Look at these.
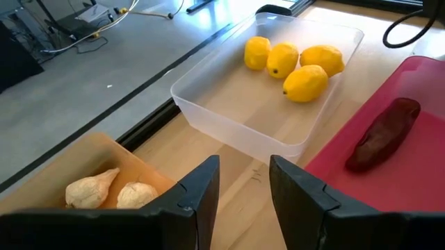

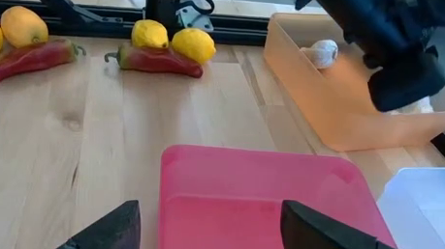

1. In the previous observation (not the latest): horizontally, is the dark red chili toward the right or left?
right
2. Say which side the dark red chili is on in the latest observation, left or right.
left
